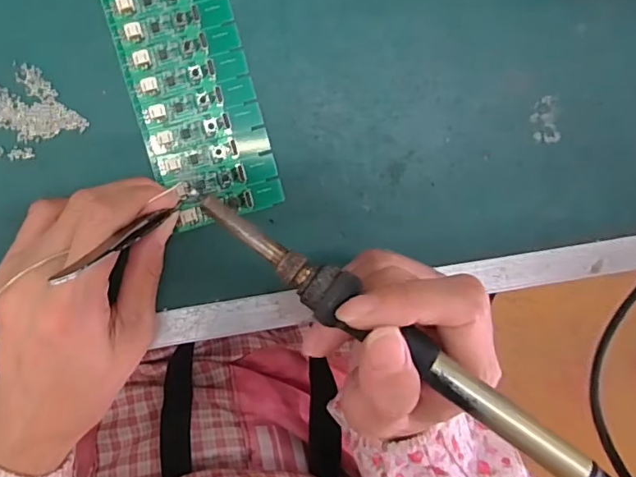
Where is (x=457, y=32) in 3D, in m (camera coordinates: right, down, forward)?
(0.075, -0.114, 0.293)

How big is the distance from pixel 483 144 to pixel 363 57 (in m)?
0.084

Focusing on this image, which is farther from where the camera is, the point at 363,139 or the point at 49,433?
the point at 363,139

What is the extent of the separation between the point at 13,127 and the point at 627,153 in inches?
13.40

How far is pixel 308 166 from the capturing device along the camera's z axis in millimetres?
283

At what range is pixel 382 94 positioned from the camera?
0.288 m

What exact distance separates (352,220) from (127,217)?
0.427ft

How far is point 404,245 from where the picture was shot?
0.297 metres

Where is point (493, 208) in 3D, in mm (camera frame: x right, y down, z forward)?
(98, -18, 310)

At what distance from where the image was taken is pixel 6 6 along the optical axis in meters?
0.234

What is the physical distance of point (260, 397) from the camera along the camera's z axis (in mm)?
399

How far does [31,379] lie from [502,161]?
267mm

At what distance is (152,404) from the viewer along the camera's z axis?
1.294 feet

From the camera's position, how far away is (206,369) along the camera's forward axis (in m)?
0.410

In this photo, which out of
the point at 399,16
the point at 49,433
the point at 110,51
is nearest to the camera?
the point at 49,433

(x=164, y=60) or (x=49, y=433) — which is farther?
(x=164, y=60)

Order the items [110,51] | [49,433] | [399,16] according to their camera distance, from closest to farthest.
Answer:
1. [49,433]
2. [110,51]
3. [399,16]

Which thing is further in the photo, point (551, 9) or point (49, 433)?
point (551, 9)

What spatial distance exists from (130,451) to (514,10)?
38.6cm

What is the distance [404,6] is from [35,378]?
0.260m

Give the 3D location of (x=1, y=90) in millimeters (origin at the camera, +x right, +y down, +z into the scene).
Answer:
(-161, -75, 240)

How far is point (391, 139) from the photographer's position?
293 millimetres

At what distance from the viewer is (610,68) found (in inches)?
12.49
